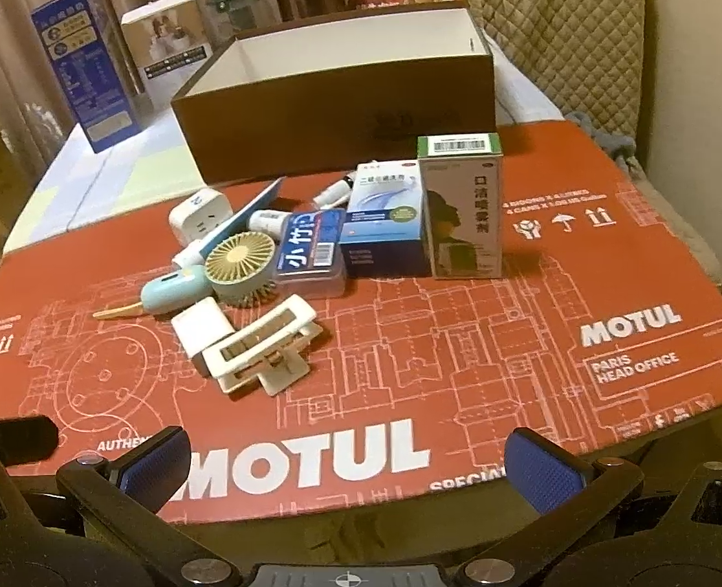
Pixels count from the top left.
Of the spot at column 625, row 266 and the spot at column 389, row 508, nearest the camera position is the spot at column 389, row 508.
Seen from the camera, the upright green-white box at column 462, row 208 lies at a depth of 13.0 in.
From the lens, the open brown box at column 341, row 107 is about 18.2 in away.
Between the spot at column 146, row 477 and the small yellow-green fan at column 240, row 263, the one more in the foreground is the spot at column 146, row 477.
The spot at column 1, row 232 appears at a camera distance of 43.4 in.
